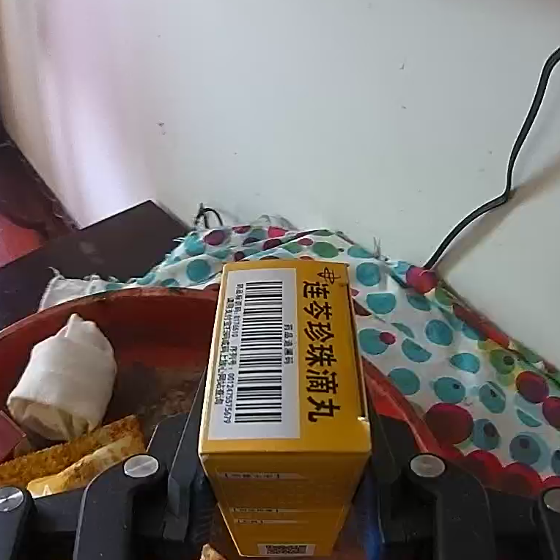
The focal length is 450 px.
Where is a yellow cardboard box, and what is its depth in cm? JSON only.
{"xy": [283, 432], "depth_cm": 7.8}
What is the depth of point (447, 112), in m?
0.306
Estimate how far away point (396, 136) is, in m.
0.351
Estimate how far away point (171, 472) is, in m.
0.078
